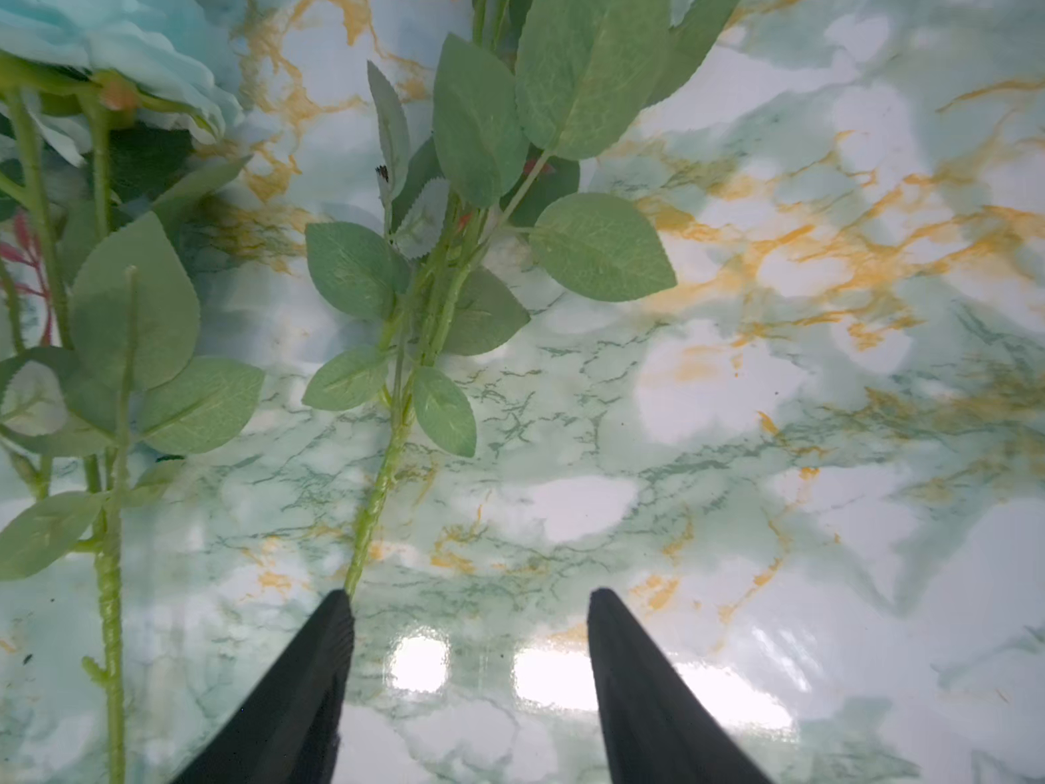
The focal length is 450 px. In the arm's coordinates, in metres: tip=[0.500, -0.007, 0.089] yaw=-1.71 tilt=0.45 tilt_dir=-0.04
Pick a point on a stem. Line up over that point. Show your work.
Stem: at (21, 120)
Where the gripper would land: (470, 498)
Error right in the picture ~ -0.132 m
Error up in the picture ~ 0.117 m
Picture right, in the arm's axes = (cos(yaw), sin(yaw)) = (cos(-1.71), sin(-1.71)) = (-0.139, -0.990)
Picture up, in the arm's axes = (-sin(yaw), cos(yaw)) = (0.990, -0.139)
Move = error right * picture right + error up * picture up = -0.132 * (-0.139, -0.990) + 0.117 * (0.990, -0.139) = (0.134, 0.114) m
Target = tip + move = (0.500, -0.007) + (0.134, 0.114) = (0.634, 0.107) m
Length of the move = sqrt(0.134**2 + 0.114**2) = 0.176 m
Lined up before moving (within 0.02 m)? 0.176 >= 0.02, so no
